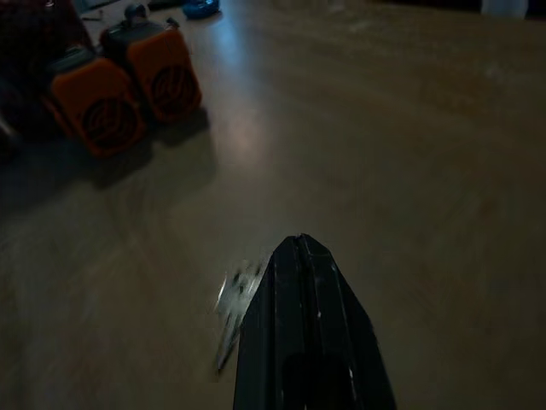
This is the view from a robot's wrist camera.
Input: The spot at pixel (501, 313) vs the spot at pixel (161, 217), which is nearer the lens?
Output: Looks like the spot at pixel (501, 313).
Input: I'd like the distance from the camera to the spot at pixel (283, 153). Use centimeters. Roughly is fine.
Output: It's 27 centimeters away.
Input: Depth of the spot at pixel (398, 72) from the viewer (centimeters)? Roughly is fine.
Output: Close to 33 centimeters.
